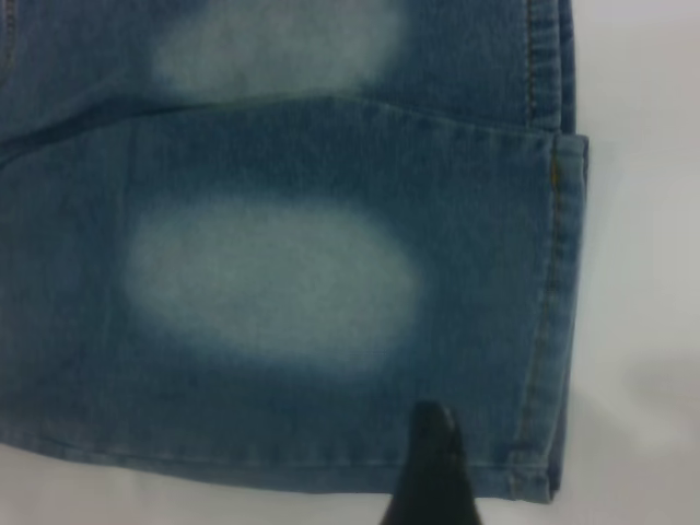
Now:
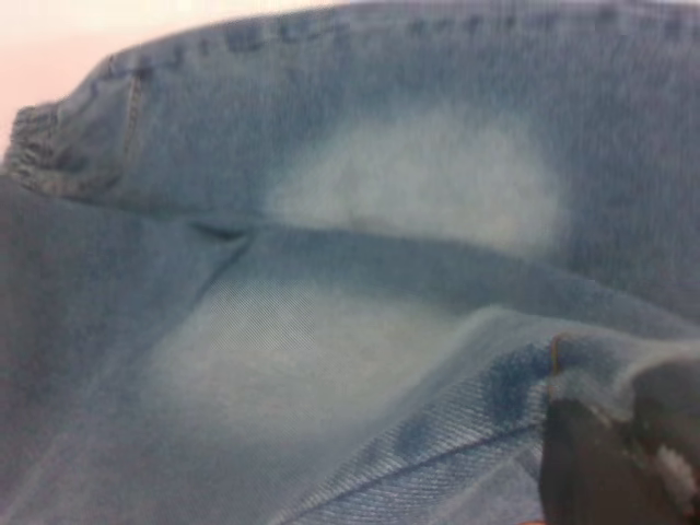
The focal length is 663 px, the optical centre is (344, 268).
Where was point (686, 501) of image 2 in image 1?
on the gripper
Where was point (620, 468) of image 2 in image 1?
on the gripper
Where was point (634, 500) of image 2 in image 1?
on the gripper
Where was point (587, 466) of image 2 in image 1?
on the gripper
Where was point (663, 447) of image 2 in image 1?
on the gripper
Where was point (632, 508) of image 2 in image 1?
on the gripper
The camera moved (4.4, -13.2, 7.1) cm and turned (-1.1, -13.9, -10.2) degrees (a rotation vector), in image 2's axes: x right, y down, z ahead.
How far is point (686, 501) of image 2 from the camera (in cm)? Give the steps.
Same point in image 1: it moves with the camera, so can't triangulate
Estimated depth ≈ 10.8 cm
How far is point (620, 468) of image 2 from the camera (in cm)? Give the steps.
Same point in image 1: it moves with the camera, so can't triangulate
Estimated depth ≈ 9.9 cm
